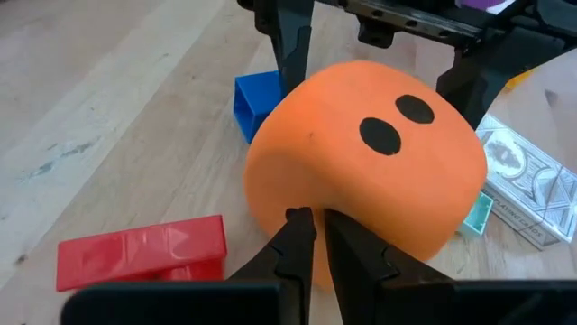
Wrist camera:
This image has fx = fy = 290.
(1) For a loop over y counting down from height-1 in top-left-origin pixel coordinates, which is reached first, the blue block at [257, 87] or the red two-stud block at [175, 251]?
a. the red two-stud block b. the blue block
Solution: a
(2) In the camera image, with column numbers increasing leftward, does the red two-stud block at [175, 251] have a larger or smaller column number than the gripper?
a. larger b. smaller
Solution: a
